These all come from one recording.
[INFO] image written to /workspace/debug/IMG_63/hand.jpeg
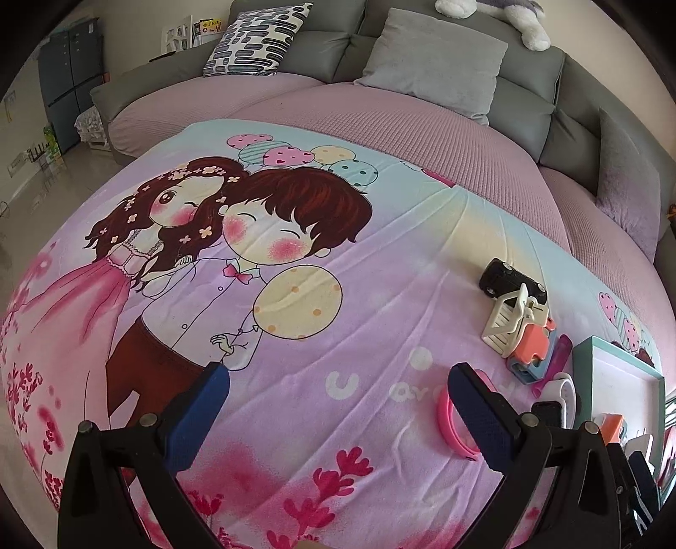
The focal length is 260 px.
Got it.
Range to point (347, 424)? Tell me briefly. The picture puts point (347, 424) at a depth of 14.5 centimetres.
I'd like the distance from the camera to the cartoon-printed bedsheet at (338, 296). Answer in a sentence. The estimated depth of the cartoon-printed bedsheet at (338, 296) from the camera is 19.4 centimetres.
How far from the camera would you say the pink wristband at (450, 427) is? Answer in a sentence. The z-distance from the camera to the pink wristband at (450, 427) is 13.8 centimetres.
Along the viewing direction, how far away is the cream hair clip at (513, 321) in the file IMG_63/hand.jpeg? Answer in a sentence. Measured from the camera, the cream hair clip at (513, 321) in the file IMG_63/hand.jpeg is 16.2 centimetres away.
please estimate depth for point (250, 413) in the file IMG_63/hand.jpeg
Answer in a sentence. The z-distance from the camera to point (250, 413) in the file IMG_63/hand.jpeg is 14.2 centimetres.
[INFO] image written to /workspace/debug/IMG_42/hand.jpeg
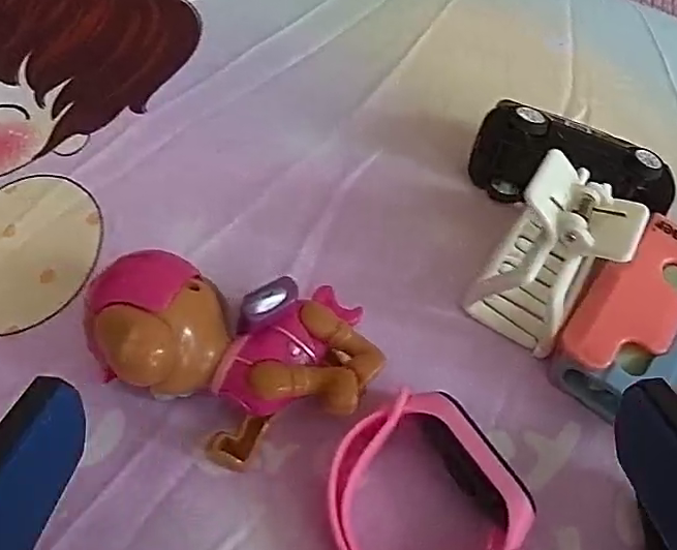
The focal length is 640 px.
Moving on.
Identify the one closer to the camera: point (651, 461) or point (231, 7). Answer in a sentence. Checking point (651, 461) against point (231, 7), the one with less depth is point (651, 461).
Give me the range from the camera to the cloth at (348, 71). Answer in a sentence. Relative to the camera, the cloth at (348, 71) sits at a depth of 24.2 centimetres.
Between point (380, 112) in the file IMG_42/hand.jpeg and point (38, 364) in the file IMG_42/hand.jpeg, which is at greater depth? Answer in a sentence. Measured from the camera, the farther of point (380, 112) in the file IMG_42/hand.jpeg and point (38, 364) in the file IMG_42/hand.jpeg is point (380, 112) in the file IMG_42/hand.jpeg.
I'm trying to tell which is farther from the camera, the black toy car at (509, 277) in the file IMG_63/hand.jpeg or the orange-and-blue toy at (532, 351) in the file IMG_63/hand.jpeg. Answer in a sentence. Of the black toy car at (509, 277) in the file IMG_63/hand.jpeg and the orange-and-blue toy at (532, 351) in the file IMG_63/hand.jpeg, the one sitting further away is the black toy car.
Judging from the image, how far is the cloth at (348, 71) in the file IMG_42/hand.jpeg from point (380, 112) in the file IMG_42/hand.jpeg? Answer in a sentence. The Euclidean distance from the cloth at (348, 71) in the file IMG_42/hand.jpeg to point (380, 112) in the file IMG_42/hand.jpeg measures 2.4 centimetres.
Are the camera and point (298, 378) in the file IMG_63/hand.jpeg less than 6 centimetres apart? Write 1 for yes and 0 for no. 0
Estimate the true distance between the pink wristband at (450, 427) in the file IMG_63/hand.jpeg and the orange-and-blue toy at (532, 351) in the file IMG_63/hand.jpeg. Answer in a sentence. The vector from the pink wristband at (450, 427) in the file IMG_63/hand.jpeg to the orange-and-blue toy at (532, 351) in the file IMG_63/hand.jpeg has a length of 9.8 centimetres.
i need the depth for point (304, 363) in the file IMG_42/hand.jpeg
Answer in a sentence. The distance from the camera to point (304, 363) in the file IMG_42/hand.jpeg is 16.5 centimetres.
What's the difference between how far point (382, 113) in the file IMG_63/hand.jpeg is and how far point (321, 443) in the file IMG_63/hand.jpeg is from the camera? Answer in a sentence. Subtracting the depth of point (321, 443) in the file IMG_63/hand.jpeg from that of point (382, 113) in the file IMG_63/hand.jpeg gives 29.7 centimetres.
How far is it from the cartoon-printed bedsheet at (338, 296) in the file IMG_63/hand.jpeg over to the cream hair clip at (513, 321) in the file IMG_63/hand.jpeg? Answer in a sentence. The 3D distance between the cartoon-printed bedsheet at (338, 296) in the file IMG_63/hand.jpeg and the cream hair clip at (513, 321) in the file IMG_63/hand.jpeg comes to 13.7 centimetres.
